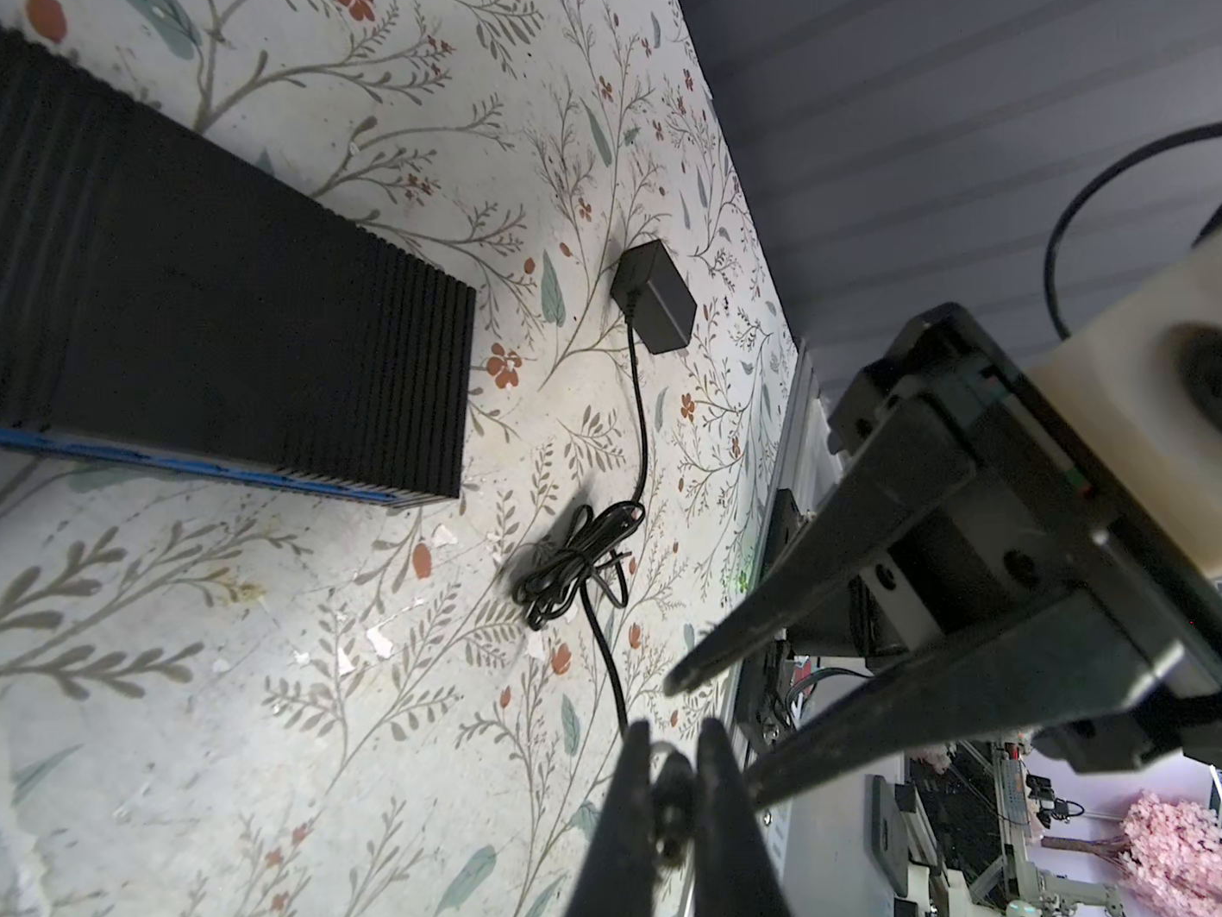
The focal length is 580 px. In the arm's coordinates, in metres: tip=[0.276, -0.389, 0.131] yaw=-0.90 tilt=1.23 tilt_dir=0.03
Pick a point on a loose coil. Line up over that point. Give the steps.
Loose coil: pixel (574, 567)
Going straight down, the gripper lands at: (278, 733)
Gap right in the image ≈ 0.104 m
Gap up in the image ≈ 0.053 m
Image right, in the arm's axes = (cos(yaw), sin(yaw)) = (cos(-0.90), sin(-0.90)) = (0.622, -0.783)
Image up, in the arm's axes = (-sin(yaw), cos(yaw)) = (0.783, 0.622)
Move = gap right * image right + gap up * image up = 0.104 * (0.622, -0.783) + 0.053 * (0.783, 0.622) = (0.106, -0.048) m
Target = tip + move = (0.276, -0.389) + (0.106, -0.048) = (0.382, -0.437) m
Distance to move = sqrt(0.106^2 + (-0.048)^2) = 0.116 m
Lined up to begin with (within 0.02 m)? 0.116 >= 0.02, so no
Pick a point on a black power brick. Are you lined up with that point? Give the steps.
Black power brick: pixel (654, 299)
Going straight down, the gripper lands at: (278, 733)
Gap right in the image ≈ 0.136 m
Gap up in the image ≈ 0.189 m
Image right, in the arm's axes = (cos(yaw), sin(yaw)) = (cos(-0.90), sin(-0.90)) = (0.622, -0.783)
Image up, in the arm's axes = (-sin(yaw), cos(yaw)) = (0.783, 0.622)
Move = gap right * image right + gap up * image up = 0.136 * (0.622, -0.783) + 0.189 * (0.783, 0.622) = (0.233, 0.011) m
Target = tip + move = (0.276, -0.389) + (0.233, 0.011) = (0.509, -0.378) m
Distance to move = sqrt(0.233^2 + 0.011^2) = 0.233 m
Lined up (within 0.02 m)? 0.233 >= 0.02, so no
